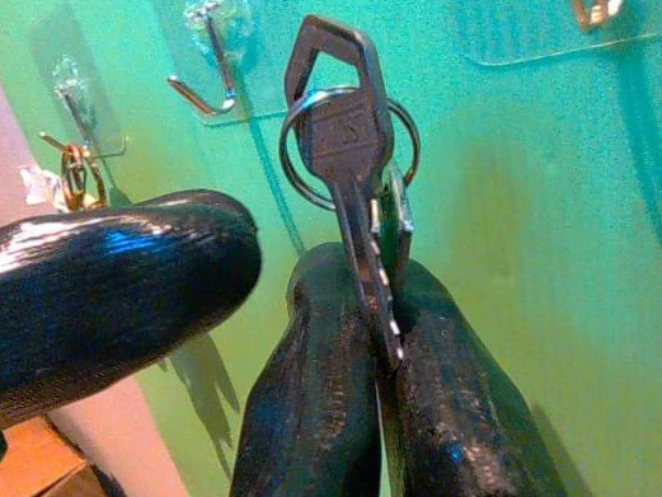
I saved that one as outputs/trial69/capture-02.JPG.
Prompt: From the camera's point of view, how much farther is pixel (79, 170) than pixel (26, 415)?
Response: about 133 millimeters

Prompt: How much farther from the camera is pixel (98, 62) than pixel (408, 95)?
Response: about 73 millimeters

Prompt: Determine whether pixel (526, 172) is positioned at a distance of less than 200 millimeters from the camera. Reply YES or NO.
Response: YES

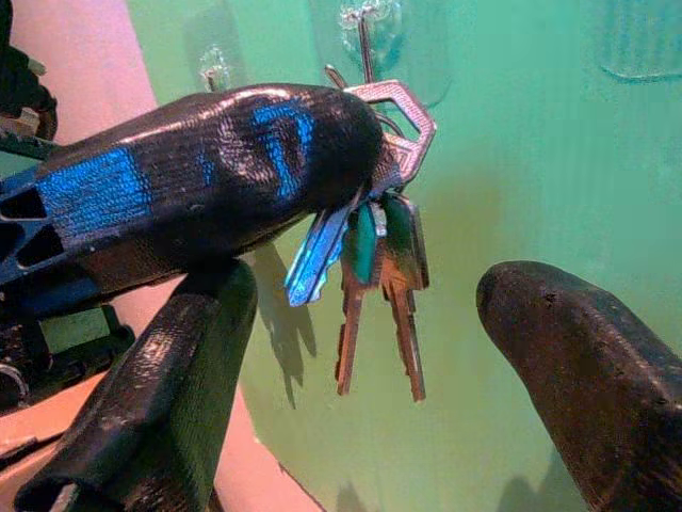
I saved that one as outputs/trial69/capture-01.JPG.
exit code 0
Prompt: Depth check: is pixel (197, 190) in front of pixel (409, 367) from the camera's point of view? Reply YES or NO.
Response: YES

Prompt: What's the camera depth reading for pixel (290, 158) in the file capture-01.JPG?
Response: about 74 millimeters

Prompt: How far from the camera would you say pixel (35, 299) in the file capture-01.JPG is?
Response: about 88 millimeters

